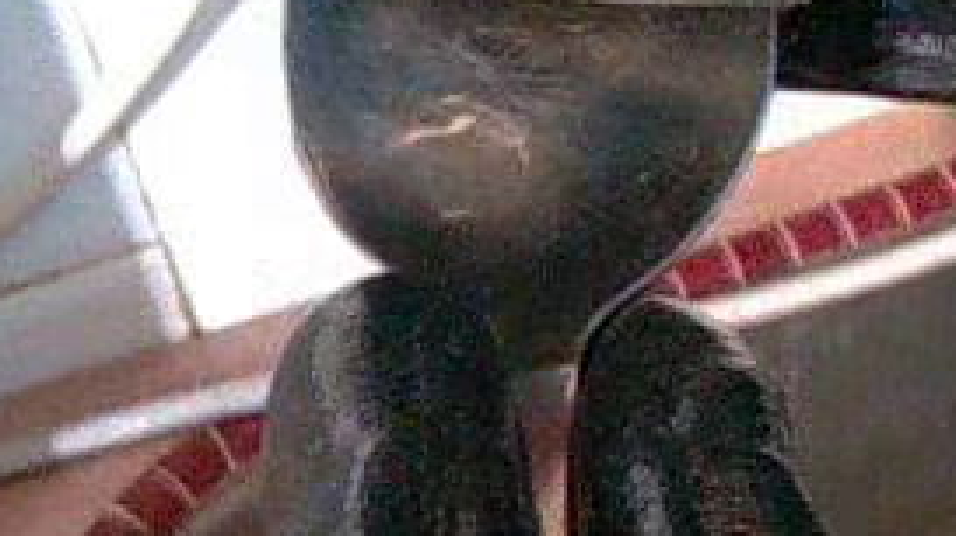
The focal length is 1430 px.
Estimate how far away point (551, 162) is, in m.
0.11
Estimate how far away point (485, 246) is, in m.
0.11
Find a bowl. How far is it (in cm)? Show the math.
Pixel: (506, 141)
Endpoints: (291, 127), (715, 202)
Apparent span = √((715 − 291)² + (202 − 127)²) = 431 px
Real span ≈ 3.4 cm
Distance = focal length × real span ÷ apparent span = 1430 × 3.4 ÷ 431 = 11.3 cm
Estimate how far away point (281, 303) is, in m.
0.50
